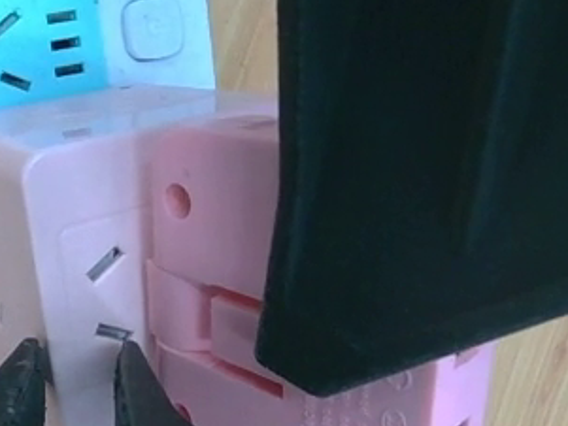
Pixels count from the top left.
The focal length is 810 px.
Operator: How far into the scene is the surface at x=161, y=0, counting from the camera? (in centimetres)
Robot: 19.9 cm
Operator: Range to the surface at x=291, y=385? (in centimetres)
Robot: 12.7 cm
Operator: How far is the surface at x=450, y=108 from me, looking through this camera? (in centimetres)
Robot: 9.1 cm
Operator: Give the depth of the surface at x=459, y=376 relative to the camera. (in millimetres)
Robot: 113 mm
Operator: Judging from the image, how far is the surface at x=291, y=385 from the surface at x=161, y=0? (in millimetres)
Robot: 110 mm
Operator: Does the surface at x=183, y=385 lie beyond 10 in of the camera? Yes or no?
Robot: no
